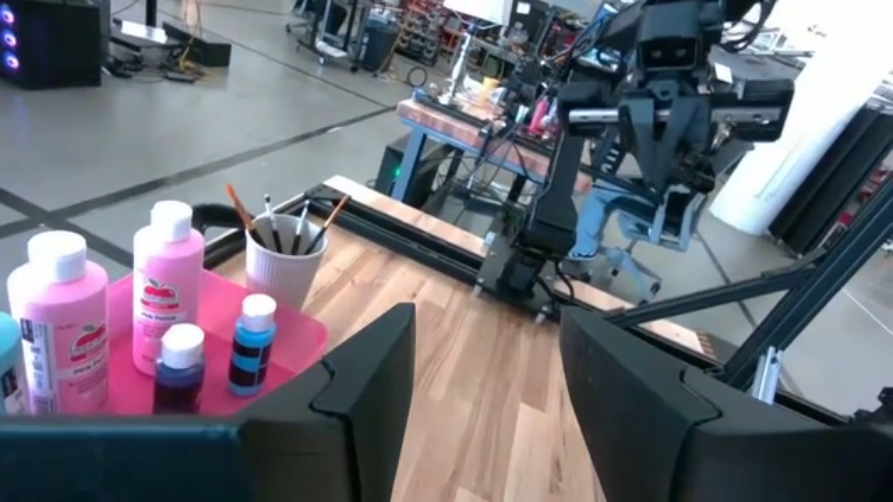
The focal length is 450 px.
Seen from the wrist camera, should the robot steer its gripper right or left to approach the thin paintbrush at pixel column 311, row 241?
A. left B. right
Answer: A.
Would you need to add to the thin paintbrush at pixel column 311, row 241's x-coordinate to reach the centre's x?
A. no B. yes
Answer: B.
